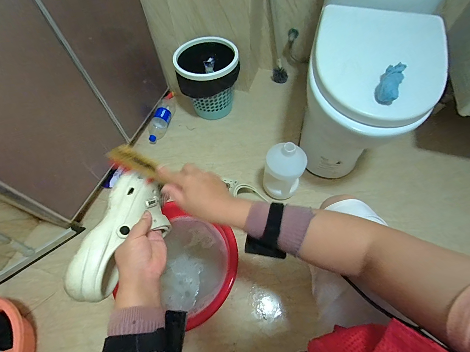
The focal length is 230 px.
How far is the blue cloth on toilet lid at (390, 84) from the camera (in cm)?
56.0
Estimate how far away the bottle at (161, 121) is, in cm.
108.5
